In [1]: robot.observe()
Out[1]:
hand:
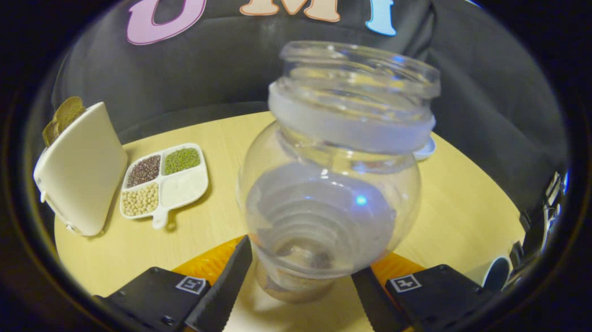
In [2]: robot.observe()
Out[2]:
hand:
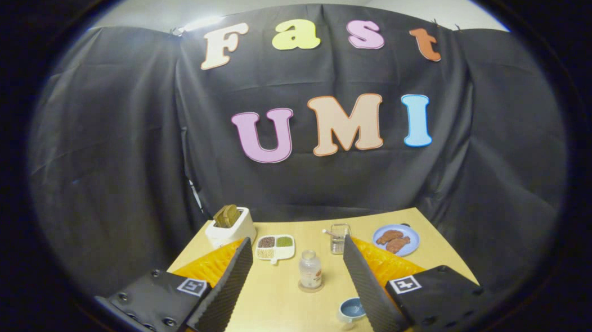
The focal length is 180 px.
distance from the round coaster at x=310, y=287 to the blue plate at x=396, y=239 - 0.385m
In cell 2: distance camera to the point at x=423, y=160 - 0.829m
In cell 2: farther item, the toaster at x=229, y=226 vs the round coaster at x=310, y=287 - the toaster
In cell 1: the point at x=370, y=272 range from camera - 0.084m
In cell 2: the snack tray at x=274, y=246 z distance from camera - 0.648m
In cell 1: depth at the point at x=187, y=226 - 0.174m
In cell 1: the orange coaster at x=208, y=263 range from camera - 0.093m
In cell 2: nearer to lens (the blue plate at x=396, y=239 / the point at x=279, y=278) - the point at x=279, y=278
